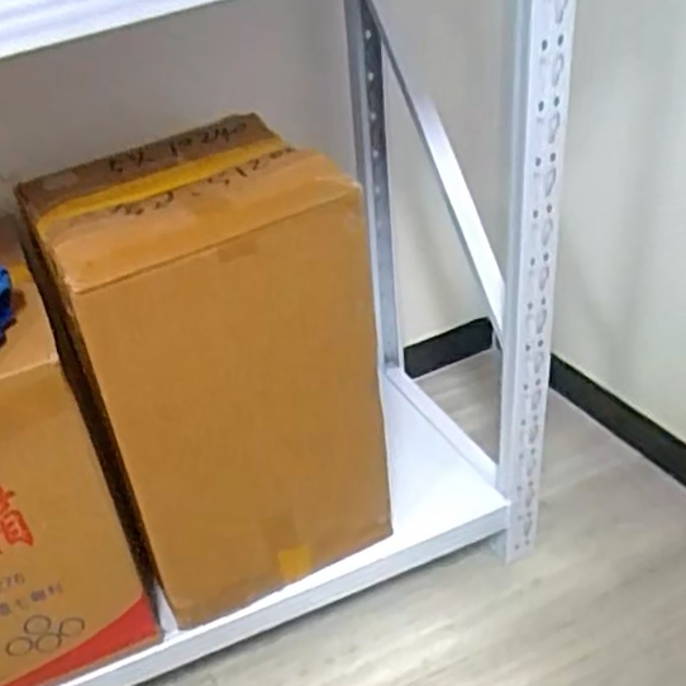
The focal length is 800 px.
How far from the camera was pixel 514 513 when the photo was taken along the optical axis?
3.842 feet

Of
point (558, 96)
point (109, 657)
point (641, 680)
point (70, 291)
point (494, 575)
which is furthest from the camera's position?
point (494, 575)

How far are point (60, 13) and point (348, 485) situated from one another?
65.1 centimetres

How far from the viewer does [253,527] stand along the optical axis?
3.126 feet

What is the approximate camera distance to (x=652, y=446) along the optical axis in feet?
4.971

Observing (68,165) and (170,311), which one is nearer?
(170,311)

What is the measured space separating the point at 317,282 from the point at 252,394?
137mm

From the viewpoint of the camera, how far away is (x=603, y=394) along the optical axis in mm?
1517

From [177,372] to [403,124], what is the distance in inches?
20.52

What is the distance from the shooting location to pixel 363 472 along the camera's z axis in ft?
3.377

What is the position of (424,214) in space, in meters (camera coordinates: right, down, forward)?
(0.126, -0.206, 1.318)

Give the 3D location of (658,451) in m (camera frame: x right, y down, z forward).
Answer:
(0.543, 0.190, 1.514)

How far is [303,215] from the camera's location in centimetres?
78.5

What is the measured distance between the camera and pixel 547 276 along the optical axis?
3.163 ft

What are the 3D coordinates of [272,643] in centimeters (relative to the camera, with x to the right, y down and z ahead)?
(-10.3, 43.2, 115.1)

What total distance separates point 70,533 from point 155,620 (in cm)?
19.2

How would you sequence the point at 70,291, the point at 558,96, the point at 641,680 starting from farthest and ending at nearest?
the point at 641,680 → the point at 558,96 → the point at 70,291

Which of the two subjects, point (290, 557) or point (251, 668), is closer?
point (290, 557)

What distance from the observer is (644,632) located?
115.8 centimetres

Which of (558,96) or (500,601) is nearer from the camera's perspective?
(558,96)

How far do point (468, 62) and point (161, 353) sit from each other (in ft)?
1.655

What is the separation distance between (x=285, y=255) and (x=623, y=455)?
826 mm

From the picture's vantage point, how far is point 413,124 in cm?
111.6
